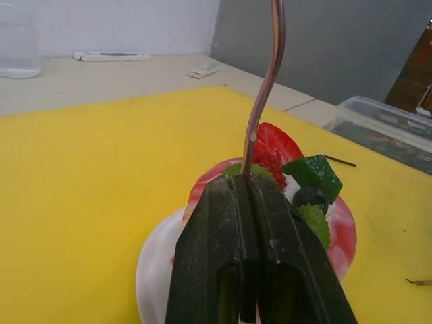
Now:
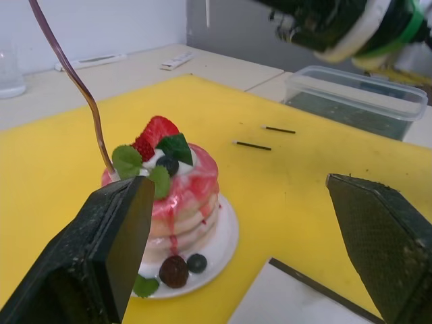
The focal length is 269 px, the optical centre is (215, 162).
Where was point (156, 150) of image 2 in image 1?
[285, 176]
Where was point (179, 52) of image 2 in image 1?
[206, 62]
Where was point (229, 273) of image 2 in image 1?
out of view
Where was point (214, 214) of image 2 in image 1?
hidden
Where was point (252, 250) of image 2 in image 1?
out of view
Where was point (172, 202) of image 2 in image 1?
hidden
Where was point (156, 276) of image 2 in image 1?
out of view
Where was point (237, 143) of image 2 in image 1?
hidden
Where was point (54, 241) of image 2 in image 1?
on the gripper
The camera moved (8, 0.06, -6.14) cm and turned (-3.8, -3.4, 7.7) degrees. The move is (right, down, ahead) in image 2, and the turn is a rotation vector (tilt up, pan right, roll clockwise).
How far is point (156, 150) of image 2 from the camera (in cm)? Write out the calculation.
Same point in image 1: (285, 176)
Lens distortion: small
Corrected for the turn = (285, 176) rotated by (3.8, 3.4, -7.7) degrees = (302, 148)
Disparity in x = 302 − 156 = 146 px
Pixels from centre = 302 − 215 = 87 px
Depth = (focal length × move right − pixels from centre × move ahead) ÷ disparity = (269 × 8 − 87 × (-6.14)) ÷ 146 = (2152 − (-534.18)) ÷ 146 = 2686.18 ÷ 146 = 18.4 cm
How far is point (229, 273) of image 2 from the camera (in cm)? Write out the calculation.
Same point in image 1: out of view, so can't triangulate
Depth ≈ 19.9 cm
